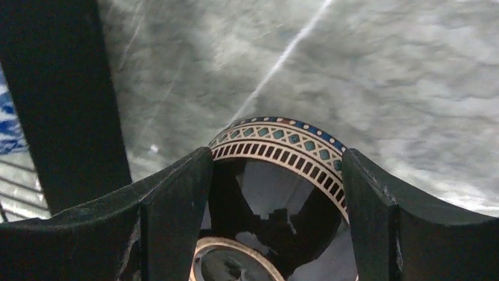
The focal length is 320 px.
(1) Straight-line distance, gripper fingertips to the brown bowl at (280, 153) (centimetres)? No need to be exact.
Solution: 1
